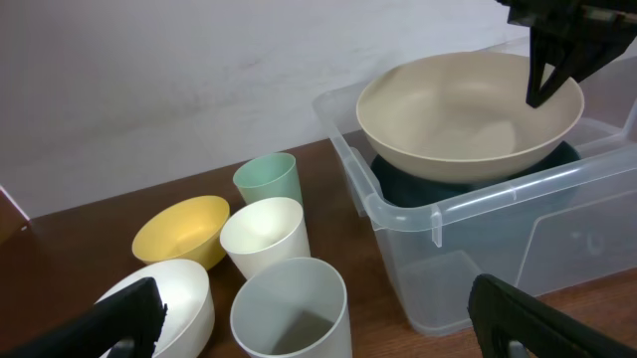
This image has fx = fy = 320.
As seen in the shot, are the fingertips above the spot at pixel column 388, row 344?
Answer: Yes.
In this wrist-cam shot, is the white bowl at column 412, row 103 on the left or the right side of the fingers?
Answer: Right, I think.
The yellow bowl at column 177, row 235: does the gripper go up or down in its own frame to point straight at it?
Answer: Shift down.
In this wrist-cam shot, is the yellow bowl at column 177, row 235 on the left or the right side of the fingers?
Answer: Left, I think.
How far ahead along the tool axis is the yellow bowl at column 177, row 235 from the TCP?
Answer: I'd say 28.2 cm.
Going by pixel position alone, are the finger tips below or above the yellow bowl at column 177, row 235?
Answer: The finger tips appear below the yellow bowl at column 177, row 235 in the picture.
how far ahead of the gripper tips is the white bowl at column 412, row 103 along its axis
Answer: About 30.5 cm, forward only.
